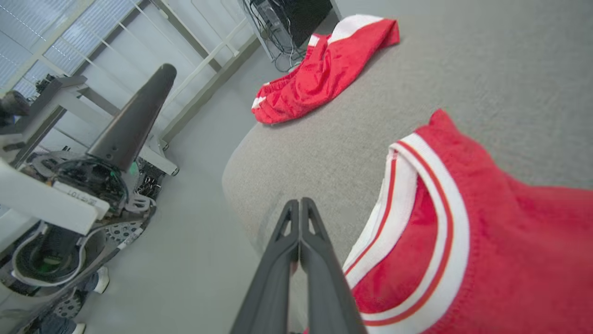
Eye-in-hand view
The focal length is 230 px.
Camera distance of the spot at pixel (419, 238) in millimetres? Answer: 147
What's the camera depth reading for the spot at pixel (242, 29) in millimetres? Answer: 2078
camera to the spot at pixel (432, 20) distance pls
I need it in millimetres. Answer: 304
